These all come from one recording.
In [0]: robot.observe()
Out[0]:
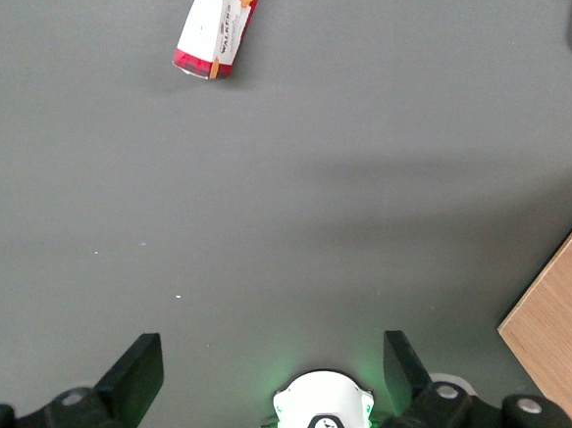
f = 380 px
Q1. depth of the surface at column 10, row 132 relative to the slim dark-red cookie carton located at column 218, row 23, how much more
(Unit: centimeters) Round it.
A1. 15 centimeters

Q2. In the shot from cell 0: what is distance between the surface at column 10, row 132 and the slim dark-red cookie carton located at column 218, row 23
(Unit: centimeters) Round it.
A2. 36 centimeters

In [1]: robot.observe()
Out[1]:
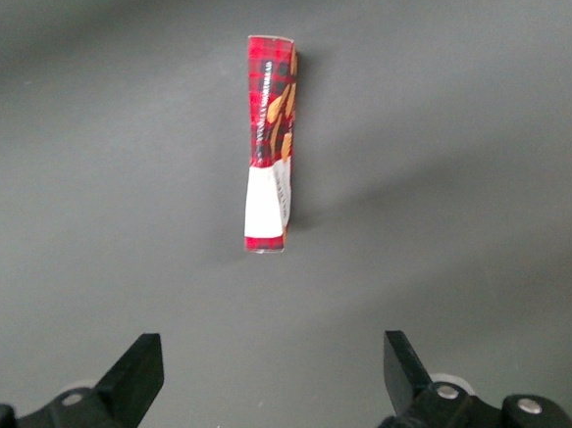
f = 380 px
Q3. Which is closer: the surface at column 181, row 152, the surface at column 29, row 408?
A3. The surface at column 181, row 152

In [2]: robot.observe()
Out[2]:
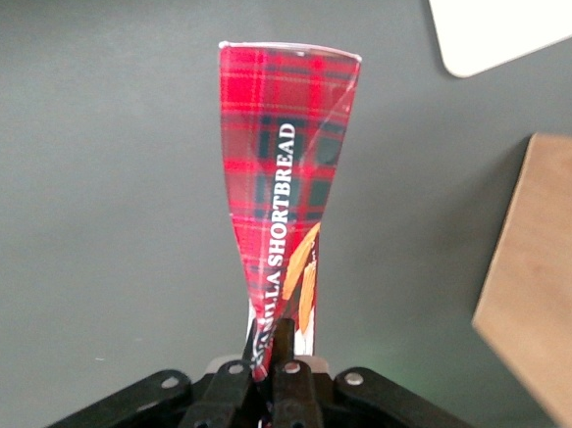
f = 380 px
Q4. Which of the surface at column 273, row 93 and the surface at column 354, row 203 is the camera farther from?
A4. The surface at column 354, row 203

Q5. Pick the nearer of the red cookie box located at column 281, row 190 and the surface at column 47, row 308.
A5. The red cookie box located at column 281, row 190

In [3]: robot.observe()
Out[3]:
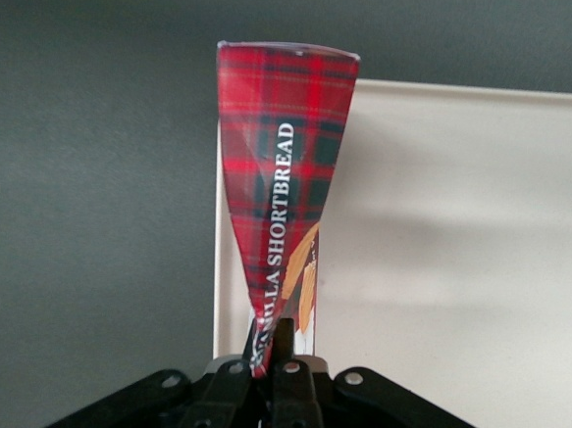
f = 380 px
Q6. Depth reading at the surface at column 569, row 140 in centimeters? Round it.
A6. 25 centimeters

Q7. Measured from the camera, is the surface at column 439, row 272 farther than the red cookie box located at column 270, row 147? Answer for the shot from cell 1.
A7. Yes

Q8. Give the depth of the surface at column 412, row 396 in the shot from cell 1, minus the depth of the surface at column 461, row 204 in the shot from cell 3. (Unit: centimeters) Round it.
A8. -14 centimeters

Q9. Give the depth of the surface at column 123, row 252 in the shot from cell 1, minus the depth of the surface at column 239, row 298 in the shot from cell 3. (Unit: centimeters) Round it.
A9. 26 centimeters

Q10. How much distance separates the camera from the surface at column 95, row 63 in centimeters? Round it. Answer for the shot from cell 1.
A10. 45 centimeters

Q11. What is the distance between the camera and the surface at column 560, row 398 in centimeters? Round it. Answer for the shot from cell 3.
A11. 27 centimeters

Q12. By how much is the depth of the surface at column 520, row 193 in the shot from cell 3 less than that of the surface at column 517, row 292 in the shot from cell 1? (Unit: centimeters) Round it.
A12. 27 centimeters

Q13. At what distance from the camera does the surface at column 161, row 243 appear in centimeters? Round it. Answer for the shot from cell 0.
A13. 61 centimeters

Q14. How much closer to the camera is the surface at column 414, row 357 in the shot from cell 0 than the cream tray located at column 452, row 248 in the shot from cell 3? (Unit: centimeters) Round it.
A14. 13 centimeters

